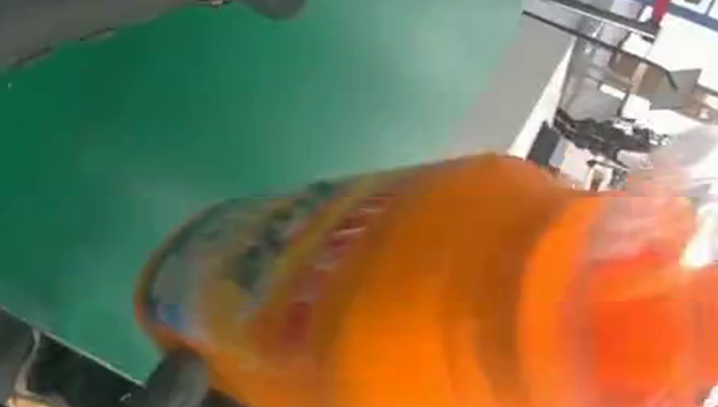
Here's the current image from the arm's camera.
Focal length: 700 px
Pixel column 178, row 188 appears at a camera distance of 0.48 m.
Of pixel column 262, row 105 and pixel column 17, row 227, the camera is closer to pixel column 17, row 227.
The depth of pixel column 100, row 114 is 0.39 m.
Pixel column 100, row 231 appears at a camera distance of 0.43 m.
The distance from the camera to pixel column 38, row 186 comes out to 0.37 m.
Looking through the camera, pixel column 122, row 87 is about 0.39 m away.
distance from pixel column 100, row 114 to pixel column 38, row 186 is roughly 0.05 m
